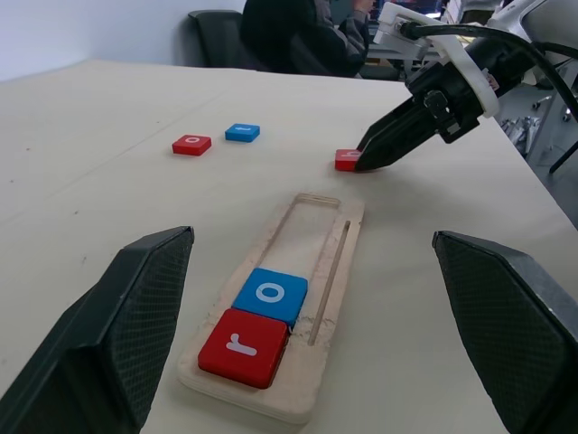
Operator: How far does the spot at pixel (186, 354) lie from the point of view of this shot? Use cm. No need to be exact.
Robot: Looks like 15 cm.
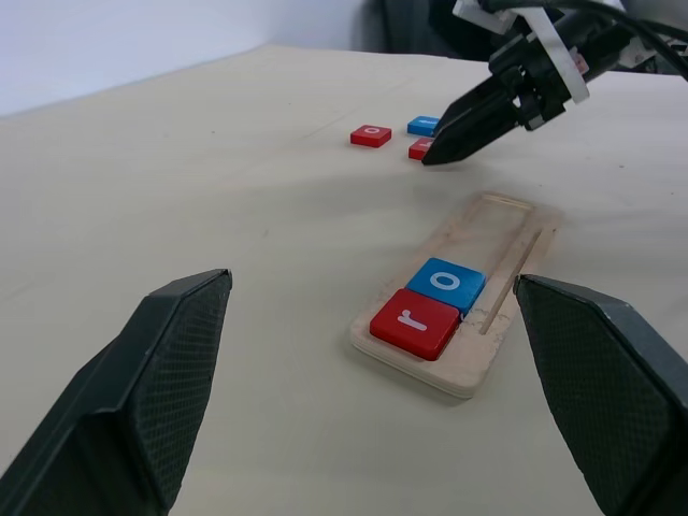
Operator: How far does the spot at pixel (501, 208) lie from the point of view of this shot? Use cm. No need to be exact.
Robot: Looks like 29 cm.
